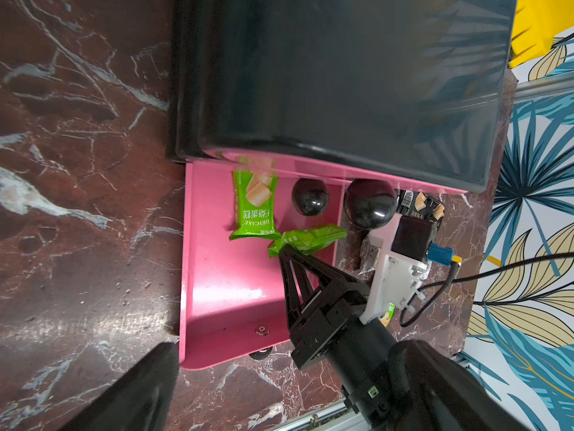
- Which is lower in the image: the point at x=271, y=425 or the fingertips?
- In the image, the point at x=271, y=425 appears lower than the fingertips.
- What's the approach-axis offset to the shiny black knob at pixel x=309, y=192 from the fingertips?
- Still 11.0 cm.
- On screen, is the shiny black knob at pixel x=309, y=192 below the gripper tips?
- No.
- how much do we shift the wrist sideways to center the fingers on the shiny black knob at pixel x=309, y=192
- Around 1.4 cm right.
